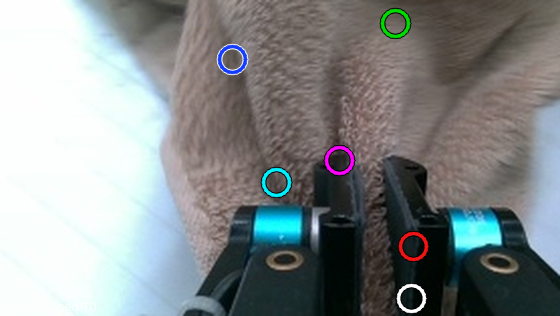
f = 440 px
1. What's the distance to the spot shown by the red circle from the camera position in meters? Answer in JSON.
{"estimate_m": 0.075}
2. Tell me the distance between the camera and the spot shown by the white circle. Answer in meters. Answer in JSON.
{"estimate_m": 0.077}
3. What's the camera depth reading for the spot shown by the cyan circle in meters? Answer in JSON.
{"estimate_m": 0.115}
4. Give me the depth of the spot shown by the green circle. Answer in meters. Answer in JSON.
{"estimate_m": 0.142}
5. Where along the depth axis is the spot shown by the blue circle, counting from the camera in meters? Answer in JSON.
{"estimate_m": 0.125}
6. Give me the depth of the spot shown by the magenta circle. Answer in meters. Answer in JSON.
{"estimate_m": 0.100}
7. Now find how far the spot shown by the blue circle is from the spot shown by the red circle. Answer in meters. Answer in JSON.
{"estimate_m": 0.075}
